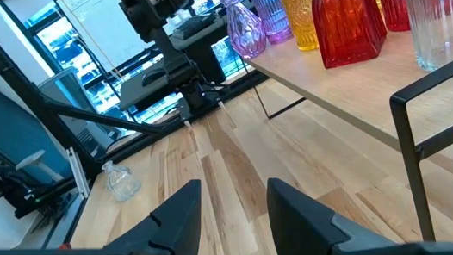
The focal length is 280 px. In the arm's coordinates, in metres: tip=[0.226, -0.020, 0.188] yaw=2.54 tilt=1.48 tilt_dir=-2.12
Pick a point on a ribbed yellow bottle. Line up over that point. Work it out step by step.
Ribbed yellow bottle: at (301, 3)
Going straight down, the gripper lands: below the image
Error right in the image ≈ 0.120 m
Error up in the image ≈ 0.285 m
Image right, in the arm's axes = (cos(yaw), sin(yaw)) = (cos(2.54), sin(2.54)) = (-0.824, 0.566)
Image up, in the arm's axes = (-sin(yaw), cos(yaw)) = (-0.566, -0.824)
Move = error right * image right + error up * image up = 0.120 * (-0.824, 0.566) + 0.285 * (-0.566, -0.824) = (-0.260, -0.167) m
Goal = tip + move = (0.226, -0.020) + (-0.260, -0.167) = (-0.034, -0.187) m
Distance to move = sqrt((-0.260)^2 + (-0.167)^2) = 0.309 m
Lined up already (within 0.02 m)? 0.309 >= 0.02, so no
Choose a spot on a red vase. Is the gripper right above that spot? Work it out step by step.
Red vase: at (351, 31)
Going straight down, the gripper lands: below the image
Error right in the image ≈ 0.130 m
Error up in the image ≈ 0.194 m
Image right, in the arm's axes = (cos(yaw), sin(yaw)) = (cos(2.54), sin(2.54)) = (-0.824, 0.566)
Image up, in the arm's axes = (-sin(yaw), cos(yaw)) = (-0.566, -0.824)
Move = error right * image right + error up * image up = 0.130 * (-0.824, 0.566) + 0.194 * (-0.566, -0.824) = (-0.217, -0.086) m
Goal = tip + move = (0.226, -0.020) + (-0.217, -0.086) = (0.009, -0.106) m
Distance to move = sqrt((-0.217)^2 + (-0.086)^2) = 0.233 m
Lined up (within 0.02 m)? 0.233 >= 0.02, so no
